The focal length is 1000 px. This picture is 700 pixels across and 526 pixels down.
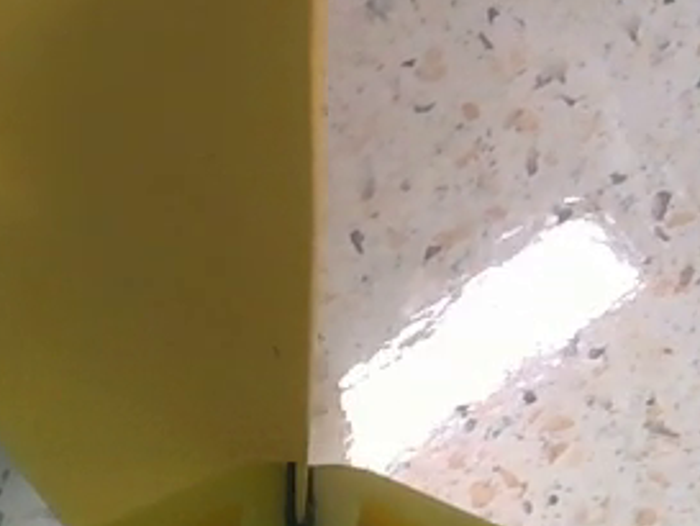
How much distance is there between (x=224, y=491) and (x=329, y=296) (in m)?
0.04

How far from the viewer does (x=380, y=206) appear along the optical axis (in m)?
0.12

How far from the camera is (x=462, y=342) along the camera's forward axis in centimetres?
12.1

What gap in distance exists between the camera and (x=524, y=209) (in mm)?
119

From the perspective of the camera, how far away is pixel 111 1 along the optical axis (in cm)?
10.3

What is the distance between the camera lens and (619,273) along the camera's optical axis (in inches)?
4.88

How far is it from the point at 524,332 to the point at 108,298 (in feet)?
0.16

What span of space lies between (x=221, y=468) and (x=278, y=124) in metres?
0.04

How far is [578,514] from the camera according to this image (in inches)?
5.13

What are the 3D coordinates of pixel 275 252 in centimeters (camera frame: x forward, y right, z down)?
(11.4, -0.9, -0.1)

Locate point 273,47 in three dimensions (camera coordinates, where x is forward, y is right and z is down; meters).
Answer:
(0.109, -0.009, -0.024)

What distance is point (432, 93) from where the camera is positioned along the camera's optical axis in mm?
113

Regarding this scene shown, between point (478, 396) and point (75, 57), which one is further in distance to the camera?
point (478, 396)

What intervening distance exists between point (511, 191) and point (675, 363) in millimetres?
32

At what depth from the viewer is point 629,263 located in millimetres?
124

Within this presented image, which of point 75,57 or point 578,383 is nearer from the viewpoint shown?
point 75,57

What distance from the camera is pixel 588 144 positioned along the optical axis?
0.12m

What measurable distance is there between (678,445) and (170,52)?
0.262 ft

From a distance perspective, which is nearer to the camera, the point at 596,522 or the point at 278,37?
the point at 278,37

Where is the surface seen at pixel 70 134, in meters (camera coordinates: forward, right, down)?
(0.105, -0.030, -0.014)
